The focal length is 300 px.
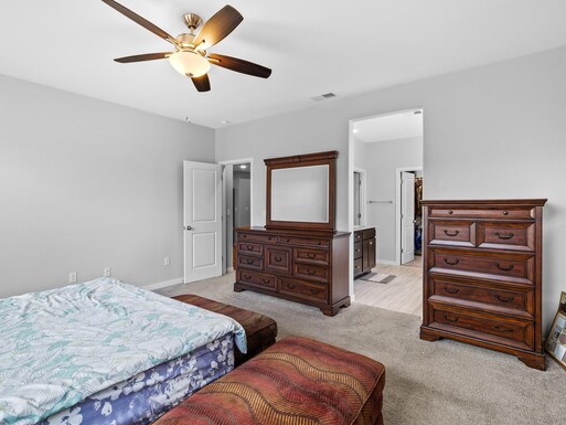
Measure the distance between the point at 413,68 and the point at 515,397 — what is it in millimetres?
2933

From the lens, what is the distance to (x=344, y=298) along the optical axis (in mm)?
3874

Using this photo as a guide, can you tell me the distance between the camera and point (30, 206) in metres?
3.42

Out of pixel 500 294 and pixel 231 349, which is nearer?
pixel 231 349

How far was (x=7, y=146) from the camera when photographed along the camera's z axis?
325 centimetres

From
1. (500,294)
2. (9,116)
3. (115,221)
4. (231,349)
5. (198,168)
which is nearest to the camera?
(231,349)

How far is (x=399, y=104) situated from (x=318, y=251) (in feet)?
6.51

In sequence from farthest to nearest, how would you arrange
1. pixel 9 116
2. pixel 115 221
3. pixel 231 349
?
pixel 115 221 → pixel 9 116 → pixel 231 349

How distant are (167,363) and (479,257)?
8.57 feet

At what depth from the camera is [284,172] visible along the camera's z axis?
4.55 metres

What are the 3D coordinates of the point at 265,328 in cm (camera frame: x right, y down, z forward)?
(-13, 87, 228)

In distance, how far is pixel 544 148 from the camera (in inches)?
111

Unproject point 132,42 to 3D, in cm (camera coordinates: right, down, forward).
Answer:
(-131, -148, 262)

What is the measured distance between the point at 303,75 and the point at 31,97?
3.12m

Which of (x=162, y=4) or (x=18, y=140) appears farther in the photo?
(x=18, y=140)

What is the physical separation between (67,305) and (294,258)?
246cm

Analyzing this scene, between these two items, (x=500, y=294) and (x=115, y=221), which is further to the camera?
(x=115, y=221)

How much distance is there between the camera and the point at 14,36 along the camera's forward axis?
98.9 inches

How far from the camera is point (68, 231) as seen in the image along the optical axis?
3744 millimetres

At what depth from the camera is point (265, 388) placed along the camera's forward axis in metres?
1.41

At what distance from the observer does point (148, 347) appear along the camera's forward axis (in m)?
1.56

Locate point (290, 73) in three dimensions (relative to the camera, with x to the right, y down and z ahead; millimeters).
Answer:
(79, -1497, 3275)

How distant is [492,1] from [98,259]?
15.8ft
